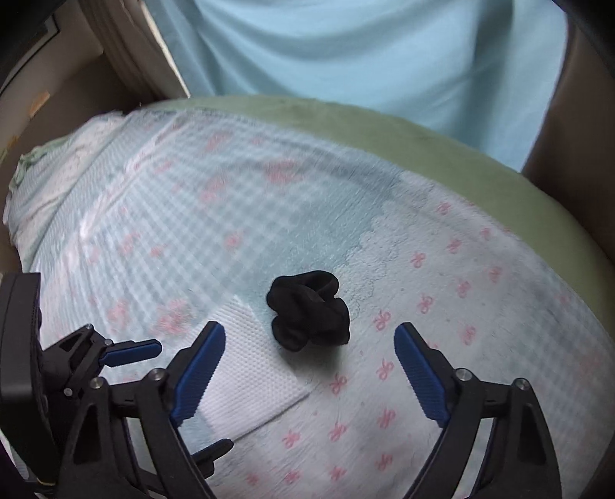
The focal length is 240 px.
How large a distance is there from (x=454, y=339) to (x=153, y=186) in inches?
18.06

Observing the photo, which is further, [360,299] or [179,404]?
[360,299]

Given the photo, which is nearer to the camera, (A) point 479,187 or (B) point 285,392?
(B) point 285,392

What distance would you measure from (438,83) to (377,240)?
445 millimetres

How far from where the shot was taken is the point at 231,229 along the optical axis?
243 mm

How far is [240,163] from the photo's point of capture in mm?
286

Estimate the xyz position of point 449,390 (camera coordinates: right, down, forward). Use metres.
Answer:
(0.046, 0.042, 0.059)

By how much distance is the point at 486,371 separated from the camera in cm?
13.6

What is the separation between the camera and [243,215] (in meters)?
0.247

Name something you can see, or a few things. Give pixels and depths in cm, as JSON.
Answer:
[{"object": "black scrunchie", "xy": [309, 317], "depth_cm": 13.8}]

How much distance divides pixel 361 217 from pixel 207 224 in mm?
171

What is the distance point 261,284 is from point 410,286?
0.425 feet

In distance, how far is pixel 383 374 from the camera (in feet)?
0.518

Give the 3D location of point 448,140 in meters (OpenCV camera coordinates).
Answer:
(0.194, -0.168, 0.251)

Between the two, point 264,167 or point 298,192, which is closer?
point 298,192

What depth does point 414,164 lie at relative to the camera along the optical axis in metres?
0.232

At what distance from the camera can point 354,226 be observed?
21.6 cm

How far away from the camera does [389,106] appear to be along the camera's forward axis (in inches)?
18.38
